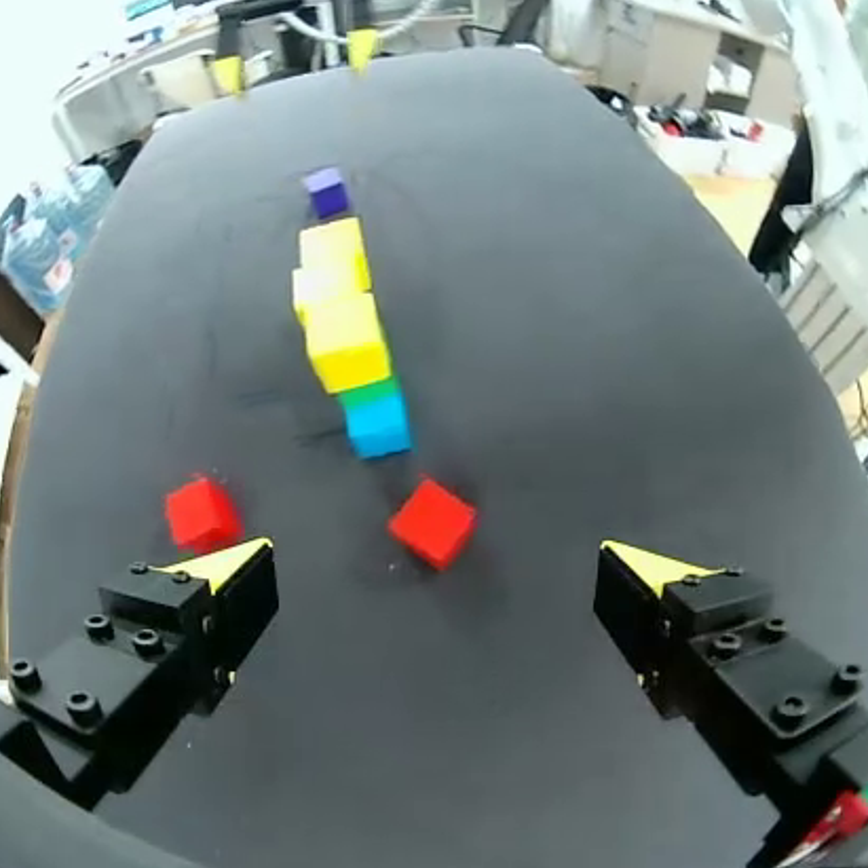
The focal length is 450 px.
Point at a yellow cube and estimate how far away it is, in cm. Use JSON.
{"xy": [345, 345], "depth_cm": 18.5}
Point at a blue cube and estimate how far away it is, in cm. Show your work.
Position in the image: (379, 423)
Opposite edges: (350, 433), (407, 419)
Size in the image = √((407 - 350)² + (433 - 419)²) = 59 px
True size ≈ 3.1 cm
Distance = focal length × true size / size in the image = 450 × 3.1 / 59 = 23.6 cm
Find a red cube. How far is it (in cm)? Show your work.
Position in the image: (436, 524)
Opposite edges: (406, 502), (463, 545)
Size in the image = √((463 - 406)² + (545 - 502)²) = 71 px
True size ≈ 3.5 cm
Distance = focal length × true size / size in the image = 450 × 3.5 / 71 = 22.2 cm
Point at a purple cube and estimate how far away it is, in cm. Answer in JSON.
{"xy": [326, 191], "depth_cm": 35.3}
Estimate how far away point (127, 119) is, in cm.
219.6
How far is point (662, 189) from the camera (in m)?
0.380
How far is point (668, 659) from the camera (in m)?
0.065
